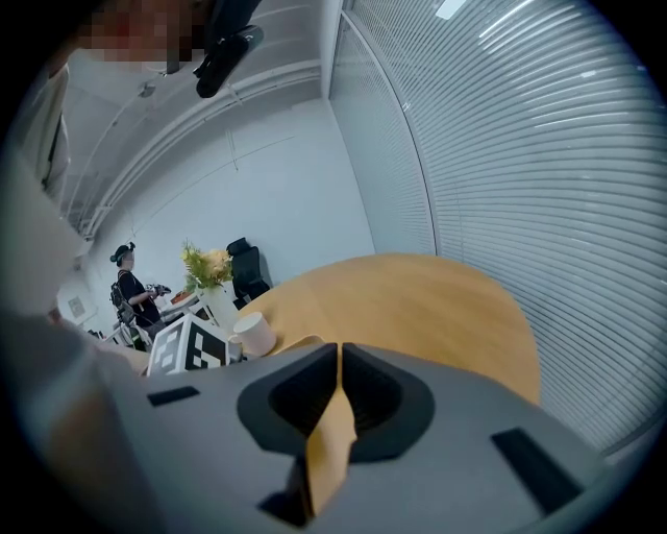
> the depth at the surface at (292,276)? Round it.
Around 2.1 m
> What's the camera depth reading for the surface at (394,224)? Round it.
Around 1.2 m
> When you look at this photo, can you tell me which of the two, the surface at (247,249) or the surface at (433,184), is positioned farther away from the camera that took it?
The surface at (247,249)
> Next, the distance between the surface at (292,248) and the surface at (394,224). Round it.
Around 1.3 m
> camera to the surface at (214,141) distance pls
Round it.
Around 1.5 m
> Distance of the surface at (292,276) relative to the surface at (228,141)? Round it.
Around 2.1 m
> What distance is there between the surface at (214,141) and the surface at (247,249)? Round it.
Around 1.7 m
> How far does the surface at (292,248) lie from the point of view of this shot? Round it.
Around 2.0 m
